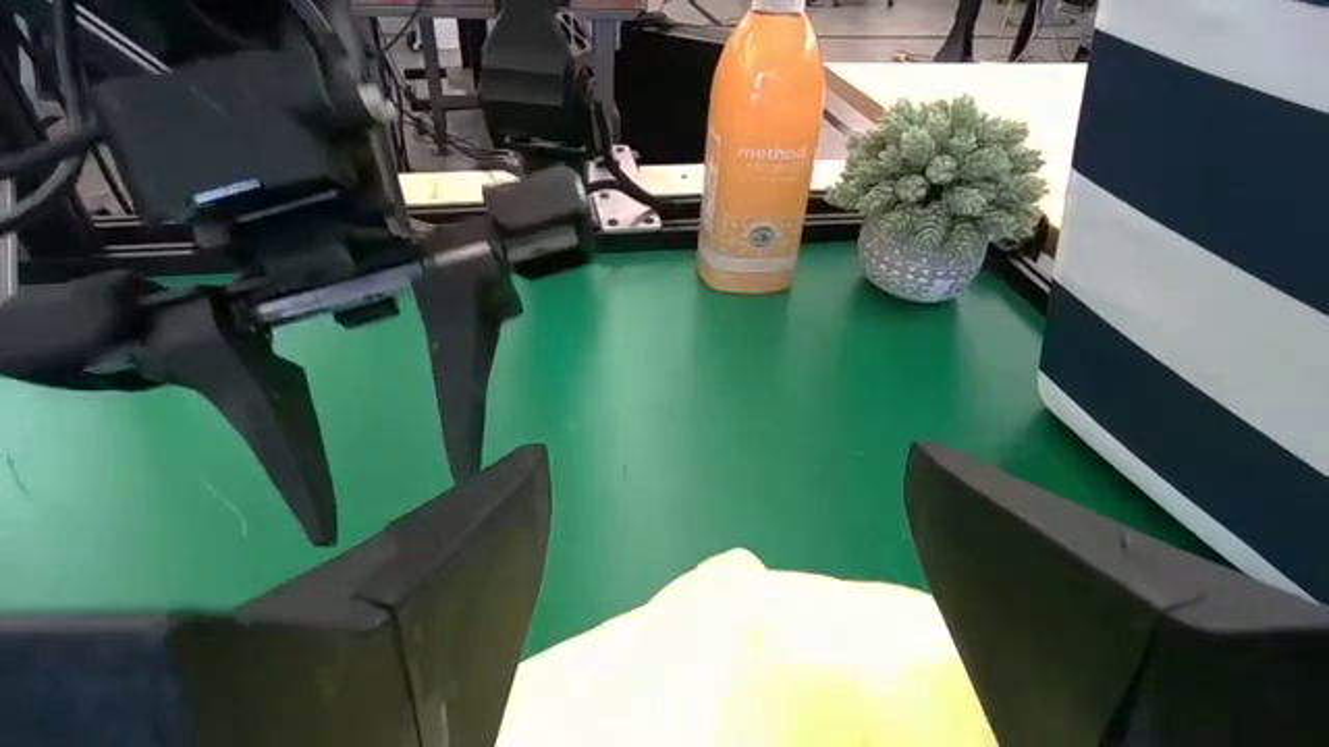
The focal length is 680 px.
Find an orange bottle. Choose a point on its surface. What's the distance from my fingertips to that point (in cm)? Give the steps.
Where the fingertips would meet: at (726, 484), depth ≈ 10.9 cm
Orange bottle: at (769, 90), depth ≈ 43.5 cm
Ahead = object depth - fingertip depth = 43.5 - 10.9 = 32.6 cm
Right of the fingertips ≈ 6.0 cm
Down from the fingertips ≈ -19.9 cm
Total distance = sqrt(ahead^2 + right^2 + down^2) = sqrt(32.6^2 + 6.0^2 + (-19.9)^2) = 38.7 cm
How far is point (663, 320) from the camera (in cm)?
49.1
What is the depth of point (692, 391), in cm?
42.8
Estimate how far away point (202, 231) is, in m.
0.197
